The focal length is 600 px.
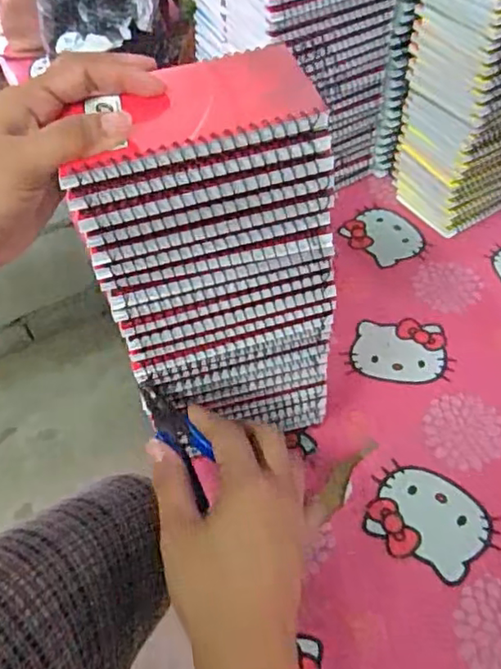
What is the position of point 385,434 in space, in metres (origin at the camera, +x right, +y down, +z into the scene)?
(0.109, 0.080, 0.503)

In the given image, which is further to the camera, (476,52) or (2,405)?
(2,405)

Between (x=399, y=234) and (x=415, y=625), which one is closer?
(x=415, y=625)

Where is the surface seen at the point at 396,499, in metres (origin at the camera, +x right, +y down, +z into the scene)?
(0.110, 0.123, 0.472)

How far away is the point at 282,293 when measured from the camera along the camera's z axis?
36.1 centimetres

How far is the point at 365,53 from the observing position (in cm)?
54.4

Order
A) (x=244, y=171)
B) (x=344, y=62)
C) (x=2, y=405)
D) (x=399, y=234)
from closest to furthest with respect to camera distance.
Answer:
1. (x=244, y=171)
2. (x=344, y=62)
3. (x=399, y=234)
4. (x=2, y=405)

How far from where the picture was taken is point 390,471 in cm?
48.5

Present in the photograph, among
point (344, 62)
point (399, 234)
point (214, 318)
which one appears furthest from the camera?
point (399, 234)

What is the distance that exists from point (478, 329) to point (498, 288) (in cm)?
5.6

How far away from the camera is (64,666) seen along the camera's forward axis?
0.465 m

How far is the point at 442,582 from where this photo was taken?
0.438 metres

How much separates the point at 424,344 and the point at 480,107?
21.1 cm

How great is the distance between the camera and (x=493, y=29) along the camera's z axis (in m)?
0.453

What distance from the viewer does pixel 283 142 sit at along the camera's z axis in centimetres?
28.4

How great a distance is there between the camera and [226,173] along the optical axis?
28.7cm

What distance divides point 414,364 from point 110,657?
358mm

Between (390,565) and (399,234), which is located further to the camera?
(399,234)

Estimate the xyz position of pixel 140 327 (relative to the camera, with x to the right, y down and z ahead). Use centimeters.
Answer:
(-6.5, -0.5, 34.9)

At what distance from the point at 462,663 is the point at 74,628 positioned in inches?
11.52

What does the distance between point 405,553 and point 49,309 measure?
44.78 inches

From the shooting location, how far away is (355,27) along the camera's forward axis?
0.518 meters

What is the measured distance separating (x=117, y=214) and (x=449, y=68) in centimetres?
37.1
